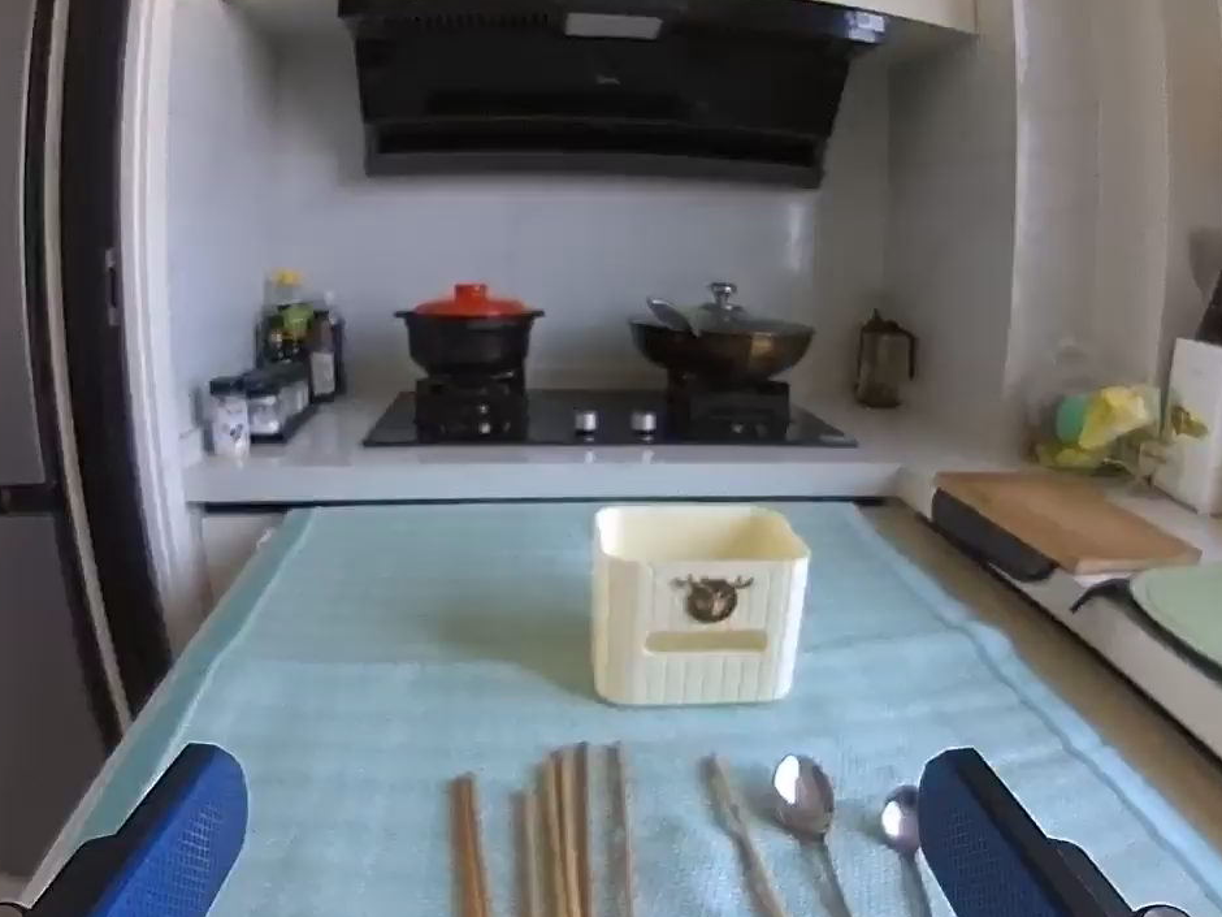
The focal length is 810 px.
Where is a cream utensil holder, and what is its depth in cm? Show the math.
Pixel: (696, 593)
Endpoints: (593, 604), (802, 604)
Size in pixels = 802 - 593 = 209 px
Real size: about 16.2 cm
Distance from the camera = focal length * real size / size in pixels = 810 * 16.2 / 209 = 62.8 cm
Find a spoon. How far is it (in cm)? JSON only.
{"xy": [804, 792], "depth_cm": 49.4}
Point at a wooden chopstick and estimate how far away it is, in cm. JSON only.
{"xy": [716, 775], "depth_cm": 53.9}
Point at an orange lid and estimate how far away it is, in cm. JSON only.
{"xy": [471, 299], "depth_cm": 127.5}
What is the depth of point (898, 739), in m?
0.577
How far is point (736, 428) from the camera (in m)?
1.273
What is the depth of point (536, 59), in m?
1.233
